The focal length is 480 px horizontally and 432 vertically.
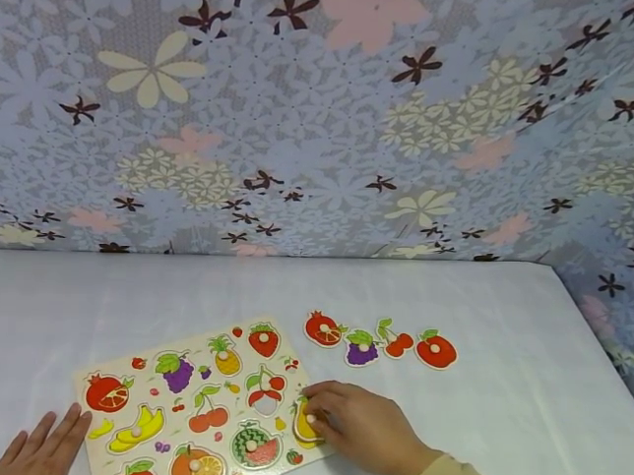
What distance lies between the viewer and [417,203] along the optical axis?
67.9 cm

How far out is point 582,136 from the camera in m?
0.664

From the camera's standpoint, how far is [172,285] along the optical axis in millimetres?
740

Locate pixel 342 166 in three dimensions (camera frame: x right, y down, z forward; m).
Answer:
(0.028, -0.092, 0.568)

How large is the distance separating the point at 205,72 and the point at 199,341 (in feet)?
1.386

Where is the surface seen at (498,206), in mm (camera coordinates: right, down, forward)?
(252, -50, 724)

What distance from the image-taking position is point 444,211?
2.326ft

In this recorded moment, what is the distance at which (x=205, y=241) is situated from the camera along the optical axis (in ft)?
2.413

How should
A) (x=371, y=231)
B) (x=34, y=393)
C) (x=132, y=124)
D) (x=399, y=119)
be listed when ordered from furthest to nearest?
(x=371, y=231)
(x=34, y=393)
(x=399, y=119)
(x=132, y=124)

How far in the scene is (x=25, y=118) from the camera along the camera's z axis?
1.450 feet

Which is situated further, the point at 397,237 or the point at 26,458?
the point at 397,237

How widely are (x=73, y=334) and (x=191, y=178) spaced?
31.8cm

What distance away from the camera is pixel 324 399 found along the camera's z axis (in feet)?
1.878

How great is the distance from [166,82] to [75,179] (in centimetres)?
21.9

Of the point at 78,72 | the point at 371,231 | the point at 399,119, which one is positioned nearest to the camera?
the point at 78,72

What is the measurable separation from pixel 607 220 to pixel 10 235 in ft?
2.942

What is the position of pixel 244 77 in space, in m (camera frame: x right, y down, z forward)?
(-0.066, -0.162, 0.426)

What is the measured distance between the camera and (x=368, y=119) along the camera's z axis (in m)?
0.502

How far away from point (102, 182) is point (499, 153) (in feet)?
1.601

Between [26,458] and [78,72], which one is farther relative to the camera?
[26,458]

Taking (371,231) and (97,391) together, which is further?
(371,231)

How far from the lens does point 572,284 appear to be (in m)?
0.885

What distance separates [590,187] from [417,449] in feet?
1.562
